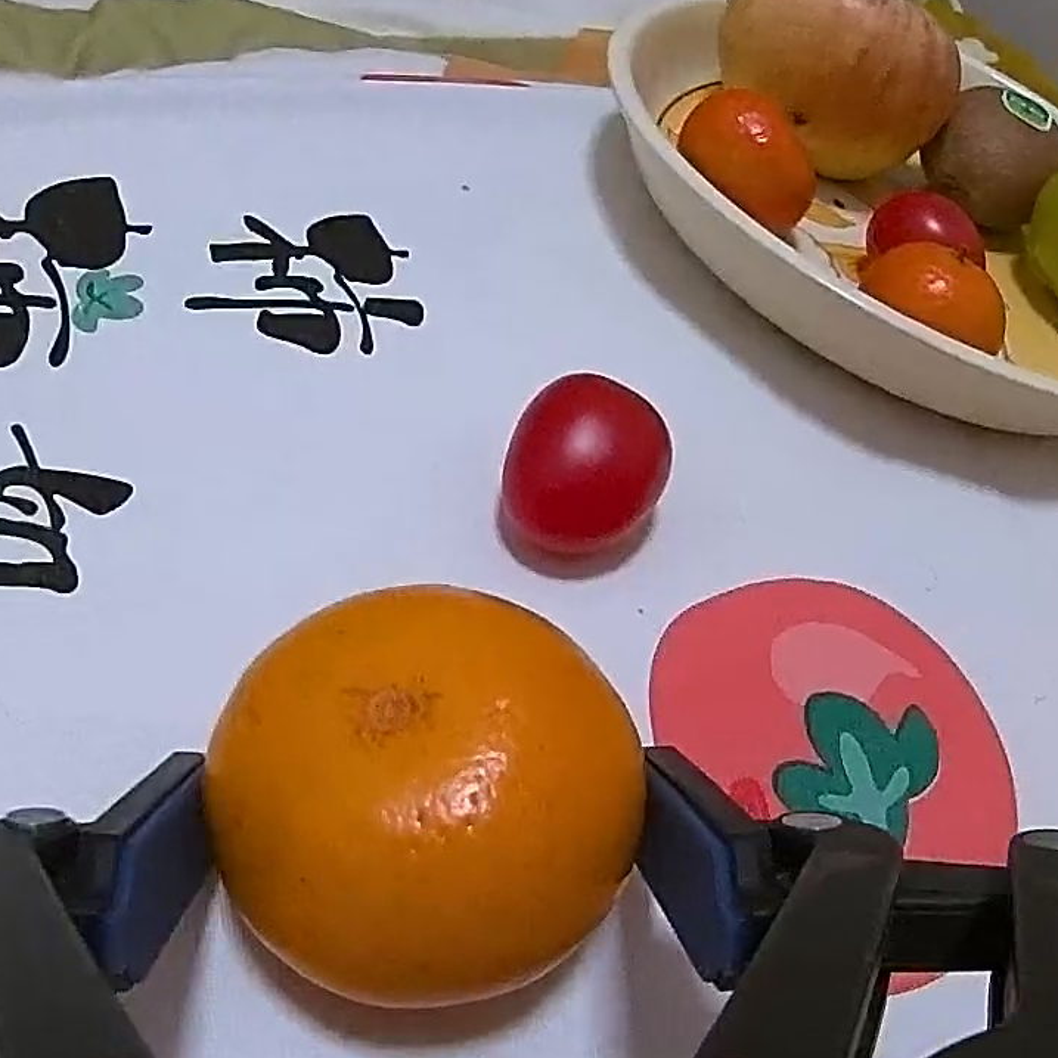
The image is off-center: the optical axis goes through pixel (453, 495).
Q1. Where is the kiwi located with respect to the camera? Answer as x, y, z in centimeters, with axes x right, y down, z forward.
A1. 16.9, -11.1, 28.2

